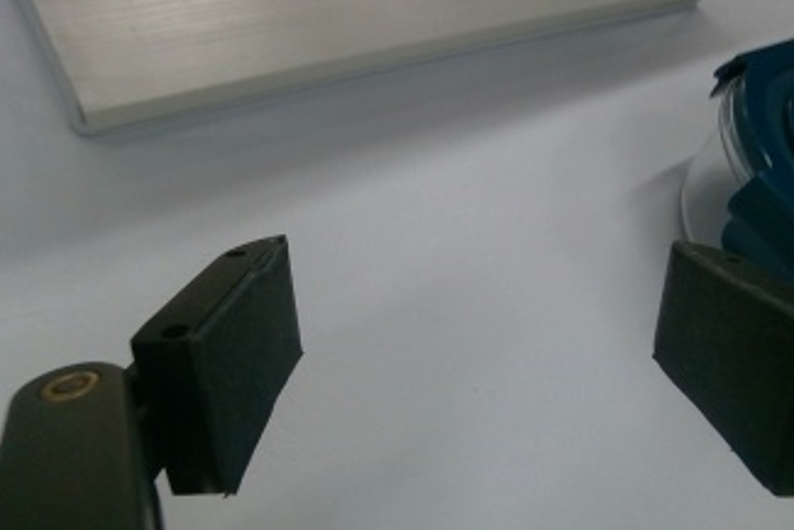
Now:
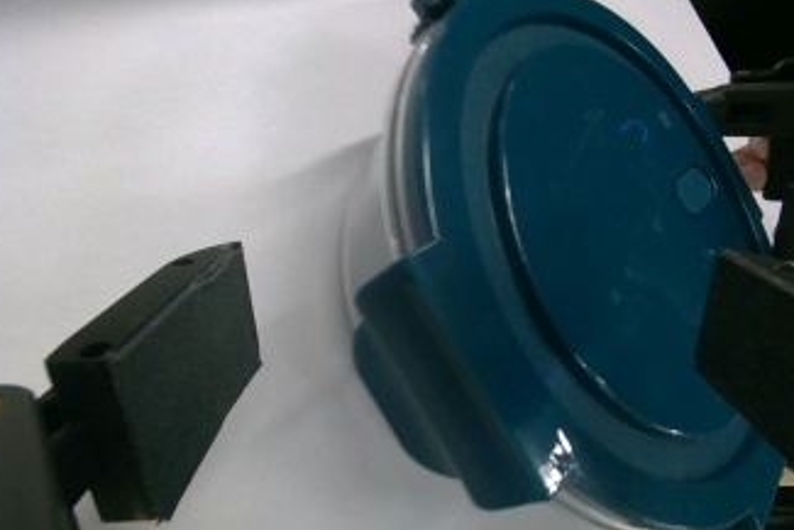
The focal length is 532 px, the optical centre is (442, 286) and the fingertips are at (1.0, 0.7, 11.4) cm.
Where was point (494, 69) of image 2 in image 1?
[777, 95]
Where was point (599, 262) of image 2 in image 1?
out of view
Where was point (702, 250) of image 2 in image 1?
out of view
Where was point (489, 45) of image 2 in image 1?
[770, 83]
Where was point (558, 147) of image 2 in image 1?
out of view
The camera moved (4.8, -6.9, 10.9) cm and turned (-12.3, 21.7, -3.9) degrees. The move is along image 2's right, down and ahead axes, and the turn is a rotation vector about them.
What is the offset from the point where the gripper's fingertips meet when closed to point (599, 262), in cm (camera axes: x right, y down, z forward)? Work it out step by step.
In image 1: out of view, so can't triangulate
Estimated depth ≈ 12.2 cm
Right of the camera = (x - centre x) · depth / focal length = (599 - 442) · 12.2 / 532 = 3.6 cm
Down from the camera = (y - centre y) · depth / focal length = (262 - 286) · 12.2 / 532 = -0.6 cm
From the fingertips = (right, down, depth) - fingertips = (3.6, -0.6, 12.2) - (1.0, 0.7, 11.4) = (2.6, -1.3, 0.8) cm
If I closed now, would that point be between the fingertips? maybe
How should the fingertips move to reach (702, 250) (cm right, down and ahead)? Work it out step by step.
In image 1: out of view, so can't triangulate
Estimated depth ≈ 15.1 cm
Right of the camera = (x - centre x) · depth / focal length = (702 - 442) · 15.1 / 532 = 7.4 cm
Down from the camera = (y - centre y) · depth / focal length = (250 - 286) · 15.1 / 532 = -1.0 cm
From the fingertips = (right, down, depth) - fingertips = (7.4, -1.0, 15.1) - (1.0, 0.7, 11.4) = (6.4, -1.7, 3.7) cm
If I closed now, would that point be between the fingertips? no
